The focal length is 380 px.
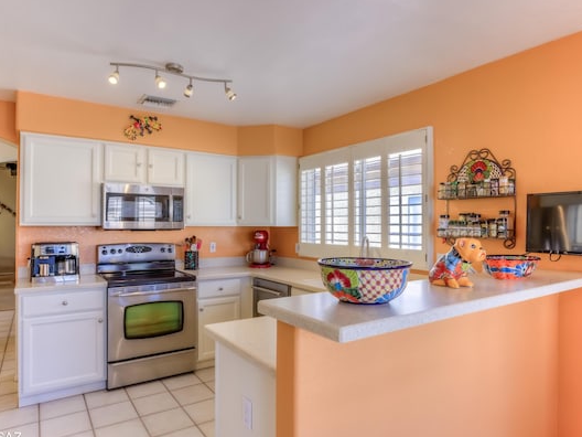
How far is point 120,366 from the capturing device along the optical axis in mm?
3116

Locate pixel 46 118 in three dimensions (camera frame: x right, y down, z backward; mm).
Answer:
(-2053, -837, -3173)

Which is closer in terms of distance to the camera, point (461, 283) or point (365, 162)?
point (461, 283)

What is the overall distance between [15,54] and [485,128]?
308 centimetres

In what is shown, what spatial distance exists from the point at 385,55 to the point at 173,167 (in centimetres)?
227

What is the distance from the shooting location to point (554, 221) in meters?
2.16

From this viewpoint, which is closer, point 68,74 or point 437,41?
point 437,41

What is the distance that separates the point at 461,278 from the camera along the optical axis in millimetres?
1531

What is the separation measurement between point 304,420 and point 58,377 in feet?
8.67

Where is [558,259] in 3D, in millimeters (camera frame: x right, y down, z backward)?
(1508, 235, -2228)

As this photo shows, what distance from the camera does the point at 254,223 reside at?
414cm

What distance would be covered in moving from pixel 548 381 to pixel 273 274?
227cm

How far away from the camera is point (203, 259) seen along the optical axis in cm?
420

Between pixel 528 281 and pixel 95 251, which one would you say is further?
pixel 95 251

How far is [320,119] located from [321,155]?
355mm

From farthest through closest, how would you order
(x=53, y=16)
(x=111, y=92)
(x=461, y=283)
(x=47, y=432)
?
(x=111, y=92) > (x=47, y=432) > (x=53, y=16) > (x=461, y=283)

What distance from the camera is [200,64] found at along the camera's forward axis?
8.54ft

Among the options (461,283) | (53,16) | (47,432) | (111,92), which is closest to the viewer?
(461,283)

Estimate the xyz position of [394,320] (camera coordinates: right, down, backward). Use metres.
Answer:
(0.28, 0.28, -1.06)

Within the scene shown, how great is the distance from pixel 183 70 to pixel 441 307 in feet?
7.62

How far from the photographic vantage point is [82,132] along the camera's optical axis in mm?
3343

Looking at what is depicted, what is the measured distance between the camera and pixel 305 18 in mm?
2020

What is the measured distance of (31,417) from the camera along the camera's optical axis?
268 cm
